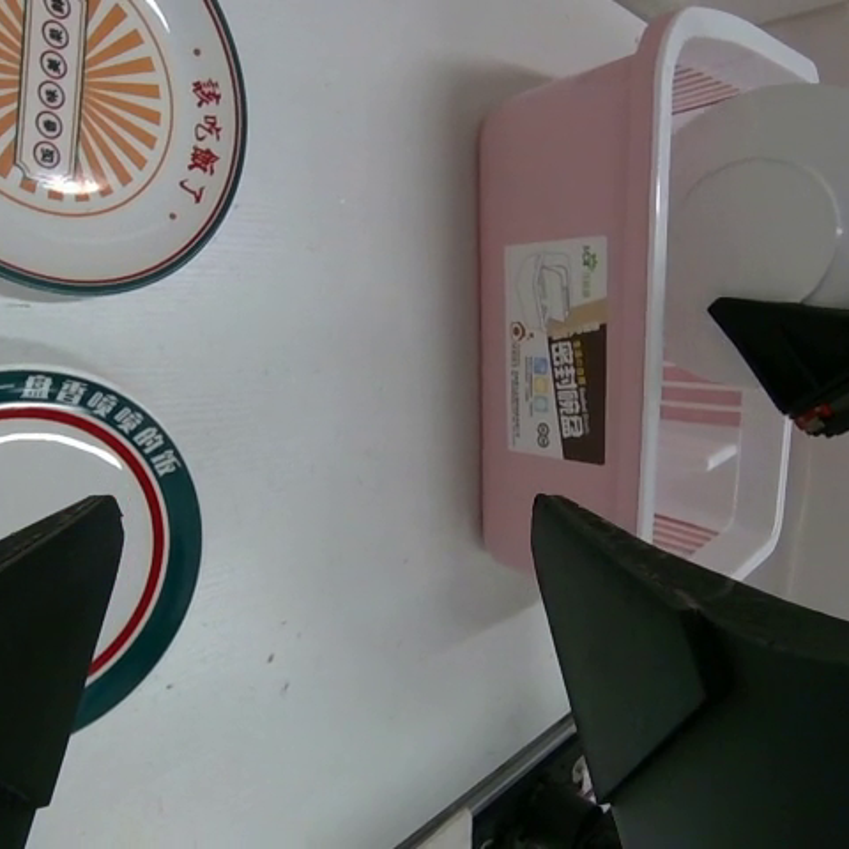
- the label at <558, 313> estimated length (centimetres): 14.6
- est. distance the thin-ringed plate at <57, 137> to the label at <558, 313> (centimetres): 32.1
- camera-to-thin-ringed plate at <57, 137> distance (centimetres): 30.2
